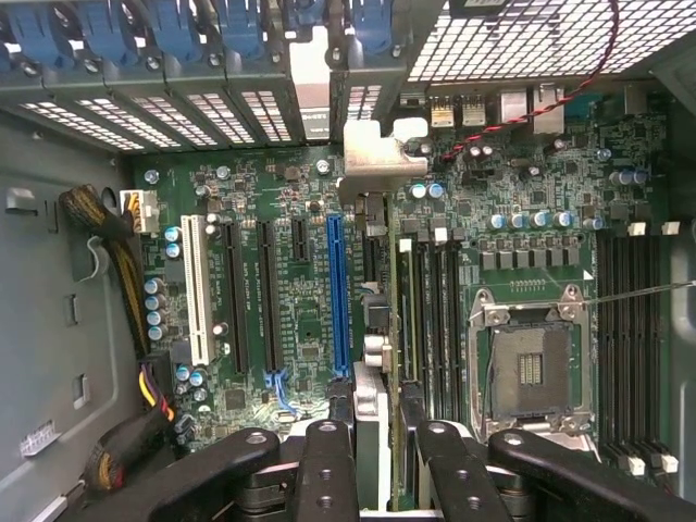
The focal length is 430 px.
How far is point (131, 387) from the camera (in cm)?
24.2
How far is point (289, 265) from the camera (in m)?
0.26
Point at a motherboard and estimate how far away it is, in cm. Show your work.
Pixel: (269, 277)
Endpoints: (147, 304), (600, 277)
Apparent size = √((600 - 147)² + (304 - 277)²) = 454 px
True size ≈ 27.2 cm
Distance = focal length × true size / apparent size = 430 × 27.2 / 454 = 25.8 cm
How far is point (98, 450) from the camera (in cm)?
19.1
